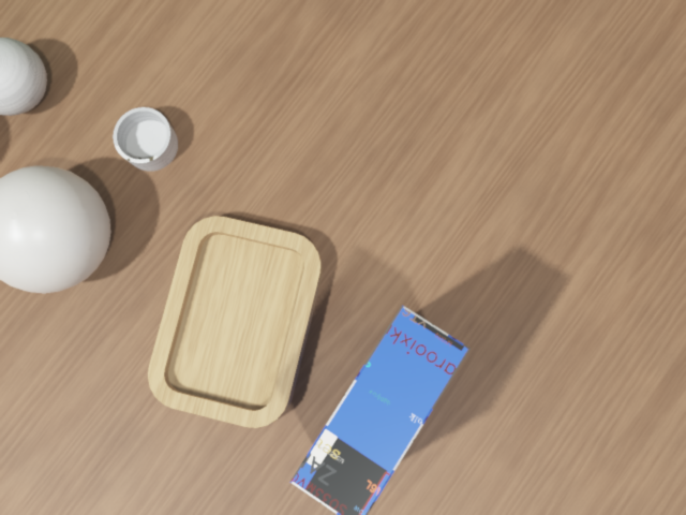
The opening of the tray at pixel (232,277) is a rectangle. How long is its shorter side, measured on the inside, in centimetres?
6 cm
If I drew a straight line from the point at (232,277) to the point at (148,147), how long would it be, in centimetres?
9 cm
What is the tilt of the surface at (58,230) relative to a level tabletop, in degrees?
37°
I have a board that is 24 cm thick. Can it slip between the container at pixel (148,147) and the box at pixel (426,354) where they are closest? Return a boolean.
false
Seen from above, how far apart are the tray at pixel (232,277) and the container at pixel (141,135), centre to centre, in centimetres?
12 cm
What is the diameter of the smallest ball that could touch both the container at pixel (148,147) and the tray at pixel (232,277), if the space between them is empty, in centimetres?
4 cm
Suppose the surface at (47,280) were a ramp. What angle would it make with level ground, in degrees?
68°
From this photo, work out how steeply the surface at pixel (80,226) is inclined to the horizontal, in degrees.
56°
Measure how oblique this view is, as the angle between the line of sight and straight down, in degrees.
9°
